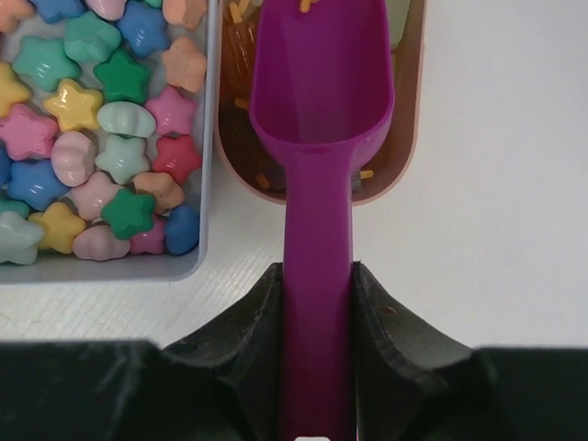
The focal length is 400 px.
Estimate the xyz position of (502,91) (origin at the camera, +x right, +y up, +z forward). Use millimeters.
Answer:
(142, 88, 259)

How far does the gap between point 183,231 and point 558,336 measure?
0.31m

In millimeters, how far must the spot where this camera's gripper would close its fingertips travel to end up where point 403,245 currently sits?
128

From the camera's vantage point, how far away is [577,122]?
280 millimetres

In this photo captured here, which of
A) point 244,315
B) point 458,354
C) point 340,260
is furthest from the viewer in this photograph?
point 340,260

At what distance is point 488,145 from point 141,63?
0.22 meters

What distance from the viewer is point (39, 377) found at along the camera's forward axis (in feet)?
0.11

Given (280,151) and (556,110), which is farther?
(556,110)

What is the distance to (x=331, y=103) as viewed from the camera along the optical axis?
0.533 ft

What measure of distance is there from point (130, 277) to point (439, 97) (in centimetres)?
20.7

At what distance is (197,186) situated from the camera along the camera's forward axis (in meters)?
0.21

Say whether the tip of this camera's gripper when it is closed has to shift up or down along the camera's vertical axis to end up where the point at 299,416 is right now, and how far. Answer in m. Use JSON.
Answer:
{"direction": "down", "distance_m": 0.032}

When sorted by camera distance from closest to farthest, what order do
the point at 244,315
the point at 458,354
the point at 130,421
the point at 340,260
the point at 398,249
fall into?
the point at 130,421 → the point at 458,354 → the point at 244,315 → the point at 340,260 → the point at 398,249

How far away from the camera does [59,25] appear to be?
0.18m

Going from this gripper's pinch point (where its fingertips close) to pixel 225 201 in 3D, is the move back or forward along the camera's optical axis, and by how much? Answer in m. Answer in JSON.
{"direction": "forward", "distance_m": 0.077}

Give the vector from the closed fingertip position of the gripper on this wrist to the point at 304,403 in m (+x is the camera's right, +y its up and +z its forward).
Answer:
(-0.007, -0.029, -0.045)

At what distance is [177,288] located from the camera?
8.94 inches

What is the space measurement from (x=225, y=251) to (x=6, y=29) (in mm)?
139

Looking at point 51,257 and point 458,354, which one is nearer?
point 458,354

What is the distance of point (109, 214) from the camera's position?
0.19m

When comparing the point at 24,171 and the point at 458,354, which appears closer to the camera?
the point at 458,354

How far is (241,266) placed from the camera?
0.23 metres

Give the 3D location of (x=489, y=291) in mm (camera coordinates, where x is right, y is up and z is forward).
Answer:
(147, -53, 286)

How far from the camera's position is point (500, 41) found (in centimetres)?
25.2

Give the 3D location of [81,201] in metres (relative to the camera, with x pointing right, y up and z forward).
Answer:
(-0.099, 0.009, 0.193)

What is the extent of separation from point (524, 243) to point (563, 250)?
0.04m

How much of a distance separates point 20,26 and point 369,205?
0.20 meters
